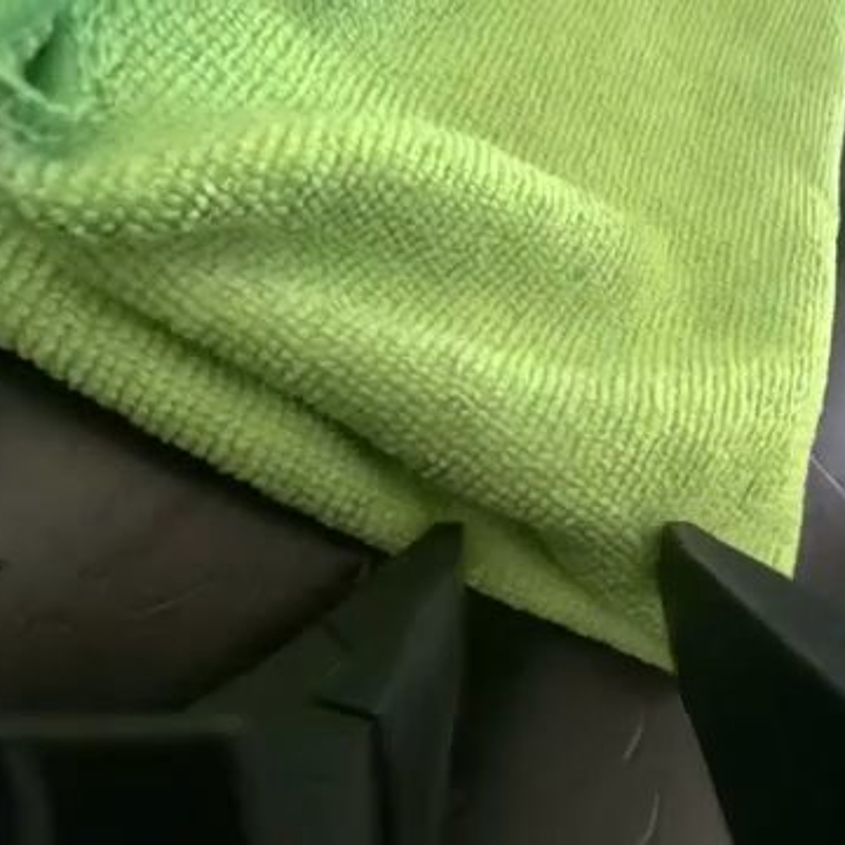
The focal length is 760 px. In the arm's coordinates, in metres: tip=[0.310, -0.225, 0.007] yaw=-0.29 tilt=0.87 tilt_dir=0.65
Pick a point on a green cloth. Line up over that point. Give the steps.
Green cloth: at (404, 238)
Where the gripper would land: (567, 562)
Offset right in the image ≈ -0.032 m
Offset up in the image ≈ 0.037 m
Image right, in the arm's axes = (cos(yaw), sin(yaw)) = (cos(-0.29), sin(-0.29)) = (0.958, -0.286)
Image up, in the arm's axes = (-sin(yaw), cos(yaw)) = (0.286, 0.958)
Move = offset right * image right + offset up * image up = -0.032 * (0.958, -0.286) + 0.037 * (0.286, 0.958) = (-0.020, 0.045) m
Target = tip + move = (0.310, -0.225) + (-0.020, 0.045) = (0.290, -0.180) m
Distance to move = sqrt((-0.020)^2 + 0.045^2) = 0.049 m
Lined up to begin with (within 0.02 m)? 0.049 >= 0.02, so no
